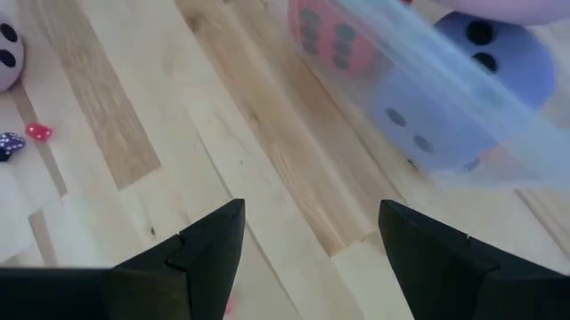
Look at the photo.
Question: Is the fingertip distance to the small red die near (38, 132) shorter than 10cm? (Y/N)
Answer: N

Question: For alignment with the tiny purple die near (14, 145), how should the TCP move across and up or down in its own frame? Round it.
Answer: You'd move 27cm to the left and 3cm down.

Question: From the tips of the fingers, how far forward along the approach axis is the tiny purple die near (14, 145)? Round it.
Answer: About 17cm along the axis.

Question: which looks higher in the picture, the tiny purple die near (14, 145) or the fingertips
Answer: In the picture, the tiny purple die near (14, 145) appears higher than the fingertips.

